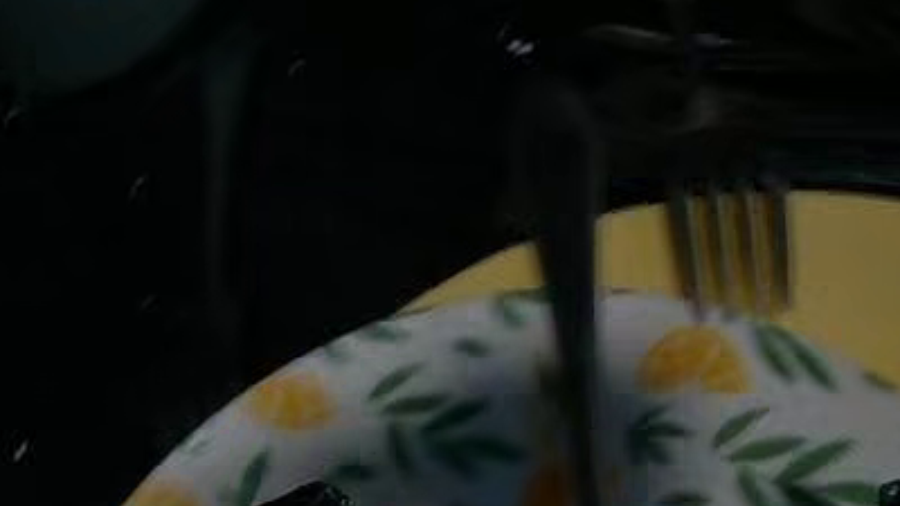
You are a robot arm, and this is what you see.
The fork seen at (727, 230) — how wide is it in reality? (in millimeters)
20 millimetres
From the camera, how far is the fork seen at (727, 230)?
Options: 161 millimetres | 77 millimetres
161 millimetres
